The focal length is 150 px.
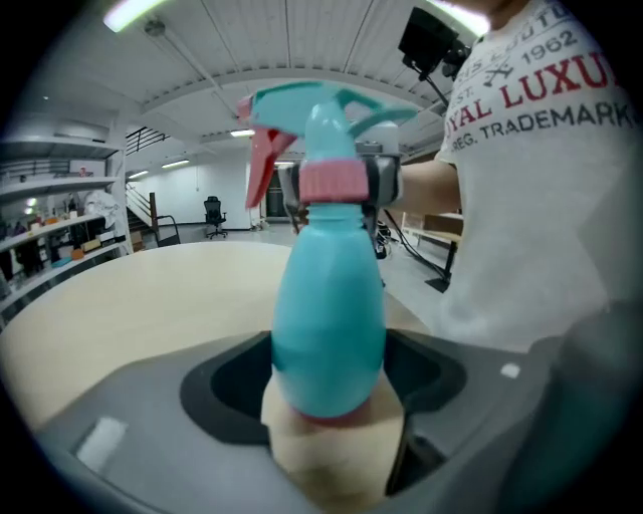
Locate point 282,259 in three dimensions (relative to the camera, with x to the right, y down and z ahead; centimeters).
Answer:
(-11.9, 0.8, 42.1)

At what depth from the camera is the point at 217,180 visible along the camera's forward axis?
418.7 centimetres

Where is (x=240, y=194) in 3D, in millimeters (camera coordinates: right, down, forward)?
(-2838, -2117, 4534)

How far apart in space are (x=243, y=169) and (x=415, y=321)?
5754 mm

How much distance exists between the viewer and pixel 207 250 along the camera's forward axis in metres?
0.45

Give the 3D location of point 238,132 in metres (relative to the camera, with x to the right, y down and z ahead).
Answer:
(-1.778, -2.586, 2.357)

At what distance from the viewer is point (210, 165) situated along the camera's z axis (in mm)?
3930

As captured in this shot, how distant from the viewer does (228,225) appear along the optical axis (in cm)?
484.4

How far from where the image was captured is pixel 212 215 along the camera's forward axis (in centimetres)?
391.1

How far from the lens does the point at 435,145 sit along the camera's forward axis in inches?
111.71

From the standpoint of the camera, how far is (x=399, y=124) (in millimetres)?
2503

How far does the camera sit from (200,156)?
3708mm

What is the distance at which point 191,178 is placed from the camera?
12.764ft
